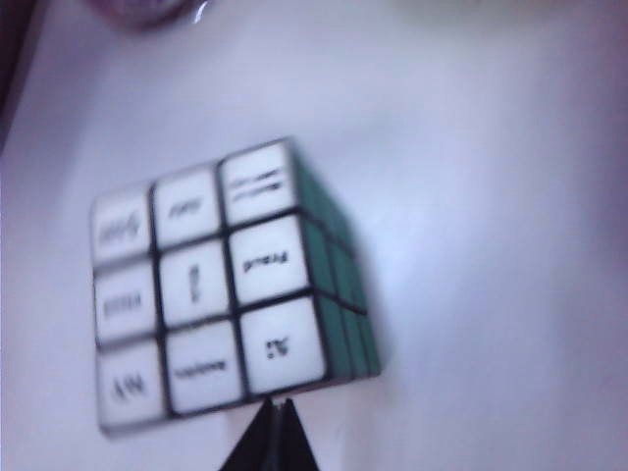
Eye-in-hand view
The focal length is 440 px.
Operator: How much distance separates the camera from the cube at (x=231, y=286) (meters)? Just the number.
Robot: 0.104
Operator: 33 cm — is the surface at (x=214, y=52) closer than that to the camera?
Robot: yes
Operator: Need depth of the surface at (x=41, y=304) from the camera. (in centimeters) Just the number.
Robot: 19.1
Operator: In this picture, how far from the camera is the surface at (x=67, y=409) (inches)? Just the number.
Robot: 6.9
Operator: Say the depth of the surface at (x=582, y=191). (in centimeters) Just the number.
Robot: 13.9
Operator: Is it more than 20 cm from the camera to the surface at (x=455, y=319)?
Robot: no
